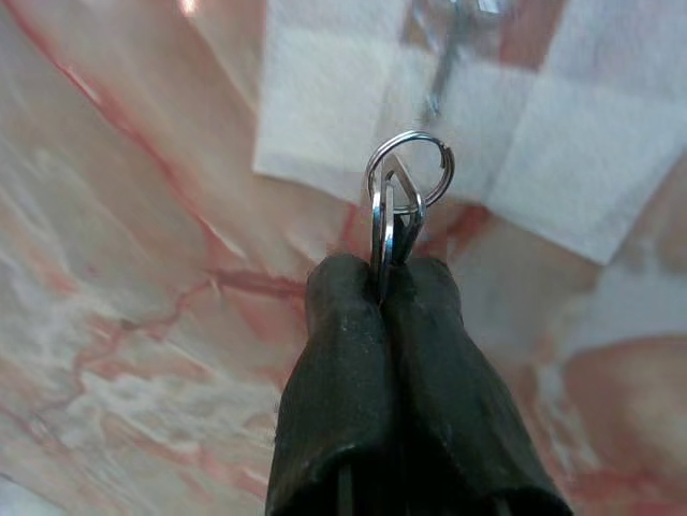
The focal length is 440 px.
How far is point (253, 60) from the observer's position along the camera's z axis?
111 mm

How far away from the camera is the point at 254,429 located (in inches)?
8.85

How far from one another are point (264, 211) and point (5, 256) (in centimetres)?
16.2

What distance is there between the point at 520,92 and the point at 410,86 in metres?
0.024

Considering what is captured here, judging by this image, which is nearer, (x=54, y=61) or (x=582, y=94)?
(x=582, y=94)

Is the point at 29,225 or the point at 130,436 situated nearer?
the point at 29,225

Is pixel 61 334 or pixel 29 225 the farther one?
pixel 61 334

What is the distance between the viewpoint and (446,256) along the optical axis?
0.412ft

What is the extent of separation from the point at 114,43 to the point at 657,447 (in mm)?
202

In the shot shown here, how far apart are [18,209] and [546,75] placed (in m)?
0.206

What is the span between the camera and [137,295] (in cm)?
19.0

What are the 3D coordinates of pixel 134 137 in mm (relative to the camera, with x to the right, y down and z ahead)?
(-68, -38, 139)

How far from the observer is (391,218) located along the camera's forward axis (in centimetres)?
10.0

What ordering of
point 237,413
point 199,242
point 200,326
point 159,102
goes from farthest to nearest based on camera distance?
point 237,413 > point 200,326 > point 199,242 > point 159,102

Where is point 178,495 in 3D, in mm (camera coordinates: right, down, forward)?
(-132, 185, 339)

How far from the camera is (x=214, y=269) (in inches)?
6.38

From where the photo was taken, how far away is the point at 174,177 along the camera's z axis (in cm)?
14.3

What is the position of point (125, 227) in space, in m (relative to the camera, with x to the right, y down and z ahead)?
(-0.085, -0.012, 0.166)

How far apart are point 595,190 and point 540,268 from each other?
0.97 inches

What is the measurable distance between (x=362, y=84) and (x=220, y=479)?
0.275 meters

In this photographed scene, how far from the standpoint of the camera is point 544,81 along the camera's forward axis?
9.2cm

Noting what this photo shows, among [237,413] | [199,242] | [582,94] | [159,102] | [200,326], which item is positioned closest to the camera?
[582,94]

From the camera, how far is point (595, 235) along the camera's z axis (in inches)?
4.17
